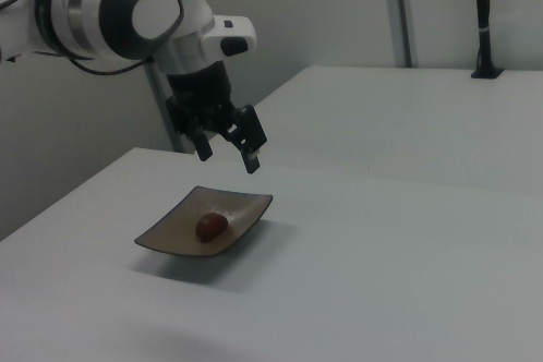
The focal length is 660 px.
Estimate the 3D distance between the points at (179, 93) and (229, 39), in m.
0.098
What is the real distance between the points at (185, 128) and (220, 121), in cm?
9.3
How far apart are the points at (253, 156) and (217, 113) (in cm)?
7.7
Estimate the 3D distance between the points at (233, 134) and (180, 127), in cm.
10.1
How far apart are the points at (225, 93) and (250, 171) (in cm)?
11.8
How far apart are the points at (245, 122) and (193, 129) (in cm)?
10.0
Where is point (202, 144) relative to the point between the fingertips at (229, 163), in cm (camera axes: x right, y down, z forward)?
-4.1, -2.7, 0.6
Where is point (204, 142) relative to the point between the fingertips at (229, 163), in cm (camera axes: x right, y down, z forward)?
-3.8, -3.1, 0.9
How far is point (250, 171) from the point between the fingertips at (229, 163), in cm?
5.1
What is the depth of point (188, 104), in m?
0.855
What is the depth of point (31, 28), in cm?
72.5
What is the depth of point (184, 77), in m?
0.837
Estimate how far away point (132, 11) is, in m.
0.689
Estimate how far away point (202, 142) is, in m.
0.964
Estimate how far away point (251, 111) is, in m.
0.869
